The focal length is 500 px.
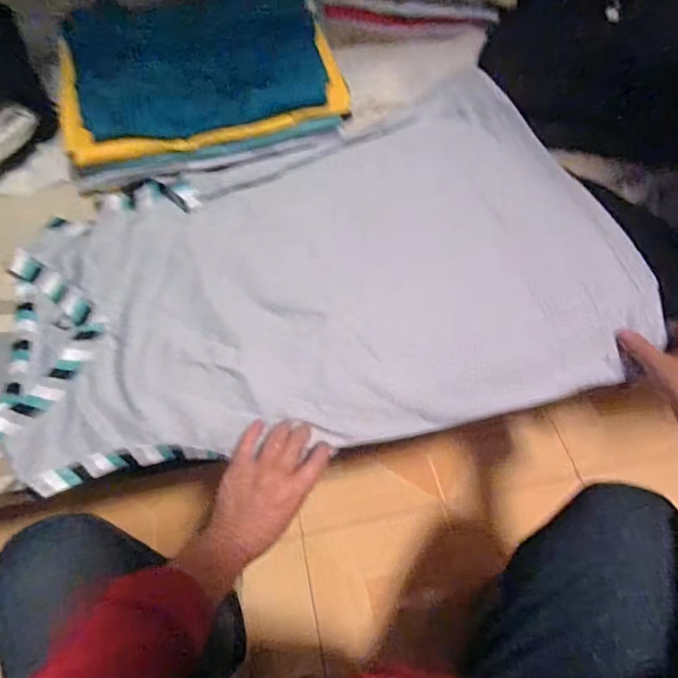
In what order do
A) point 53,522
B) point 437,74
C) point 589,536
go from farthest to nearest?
1. point 437,74
2. point 589,536
3. point 53,522

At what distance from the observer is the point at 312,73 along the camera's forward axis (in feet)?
2.022

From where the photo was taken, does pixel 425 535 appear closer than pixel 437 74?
No

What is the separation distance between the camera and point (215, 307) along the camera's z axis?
53.7 cm

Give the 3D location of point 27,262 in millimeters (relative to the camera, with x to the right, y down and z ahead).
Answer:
(-361, -89, 557)

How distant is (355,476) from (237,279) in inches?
19.46

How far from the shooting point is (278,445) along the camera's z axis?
1.582ft

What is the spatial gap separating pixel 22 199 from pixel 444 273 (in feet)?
1.856

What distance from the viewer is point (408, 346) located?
0.552 meters

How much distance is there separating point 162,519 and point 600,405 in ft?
2.653

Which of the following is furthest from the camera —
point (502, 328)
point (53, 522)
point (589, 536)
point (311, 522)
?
point (311, 522)

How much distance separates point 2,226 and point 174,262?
0.256 meters

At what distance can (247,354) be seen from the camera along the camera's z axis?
1.705 feet

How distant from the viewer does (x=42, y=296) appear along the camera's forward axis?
1.771 ft

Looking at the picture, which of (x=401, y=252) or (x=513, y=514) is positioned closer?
(x=401, y=252)

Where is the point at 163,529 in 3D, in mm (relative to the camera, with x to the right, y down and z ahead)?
(-312, 338, 879)

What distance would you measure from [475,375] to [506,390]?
1.41 inches

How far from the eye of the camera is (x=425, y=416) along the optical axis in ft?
1.799

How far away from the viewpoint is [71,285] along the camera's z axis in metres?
0.541

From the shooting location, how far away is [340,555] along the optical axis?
2.763ft

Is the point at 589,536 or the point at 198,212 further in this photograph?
the point at 198,212

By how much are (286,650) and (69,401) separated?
514 mm

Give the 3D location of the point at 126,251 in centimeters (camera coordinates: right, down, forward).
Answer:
(-24.7, -10.1, 56.2)
